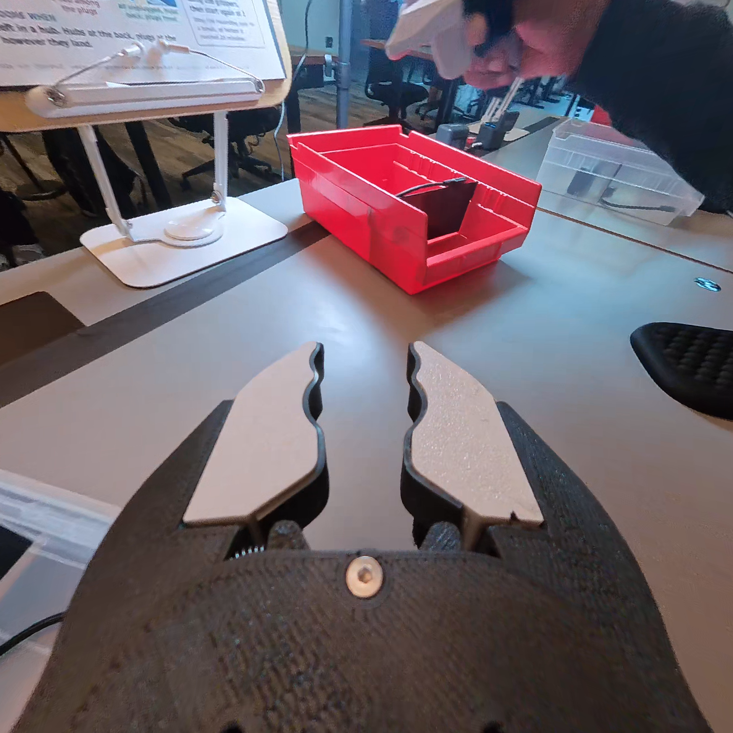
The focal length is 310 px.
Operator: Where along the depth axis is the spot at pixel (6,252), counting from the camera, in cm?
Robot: 138.6 centimeters
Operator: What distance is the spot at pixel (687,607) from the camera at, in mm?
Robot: 196 millimeters
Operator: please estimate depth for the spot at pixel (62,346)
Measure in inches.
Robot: 11.2 inches
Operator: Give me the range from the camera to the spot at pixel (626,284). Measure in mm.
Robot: 451 millimeters
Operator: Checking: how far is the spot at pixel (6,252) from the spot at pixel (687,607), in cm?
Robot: 228.2 centimeters
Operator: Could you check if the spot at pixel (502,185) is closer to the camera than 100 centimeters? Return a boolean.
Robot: true
